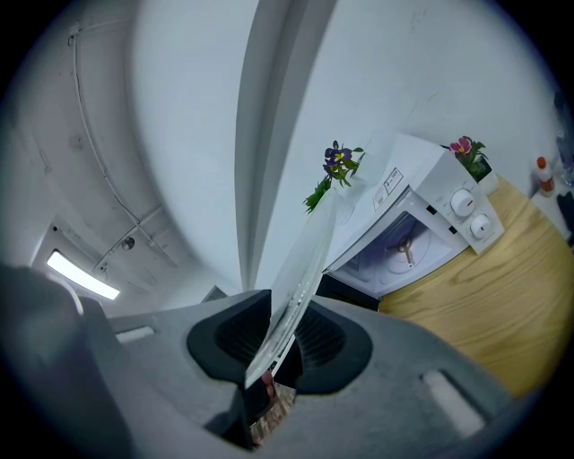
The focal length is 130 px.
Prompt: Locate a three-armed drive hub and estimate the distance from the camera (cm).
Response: (408,247), 34.6 cm

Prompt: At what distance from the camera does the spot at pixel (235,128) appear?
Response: Roughly 39.4 cm.

